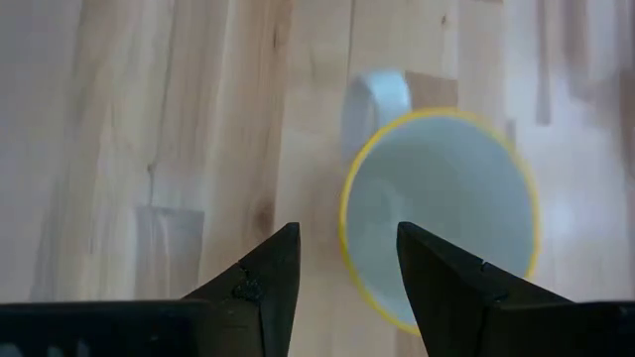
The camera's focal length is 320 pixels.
Tell me the distance from the viewpoint to the mug at (440, 178). Reply in plain English. Roughly 26.5 centimetres.
Which way must you shift to be aligned with the mug at (440, 178): left or right? Reply in plain English. Looks like right.
